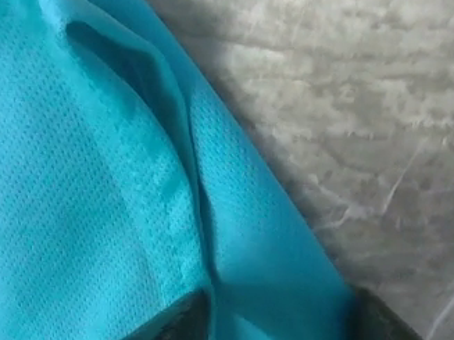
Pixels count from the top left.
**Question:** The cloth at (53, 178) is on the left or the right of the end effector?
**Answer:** Left

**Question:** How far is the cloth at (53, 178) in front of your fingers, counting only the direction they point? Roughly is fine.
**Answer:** Approximately 2 centimeters

